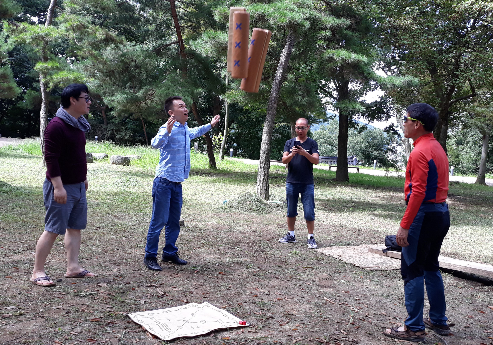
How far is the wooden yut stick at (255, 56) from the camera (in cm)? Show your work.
Opposite edges: (262, 29), (248, 92)
Actual size ≈ 34.1 cm
Apparent size = √((262 − 248)² + (92 − 29)²) = 65 px
Focal length ≈ 390 px
Distance from the camera = focal length × actual size / apparent size = 390 × 34.1 / 65 = 204.6 cm
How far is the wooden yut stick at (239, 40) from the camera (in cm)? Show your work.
Opposite edges: (241, 11), (239, 77)
Actual size ≈ 33.6 cm
Apparent size = √((241 − 239)² + (77 − 11)²) = 66 px
Distance from the camera = focal length × actual size / apparent size = 390 × 33.6 / 66 = 198.5 cm
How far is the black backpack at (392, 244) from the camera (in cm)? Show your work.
Opposite edges: (382, 250), (401, 250)
Actual size ≈ 23.1 cm
Apparent size = 401 − 382 = 19 px
Distance from the camera = focal length × actual size / apparent size = 390 × 23.1 / 19 = 474.2 cm
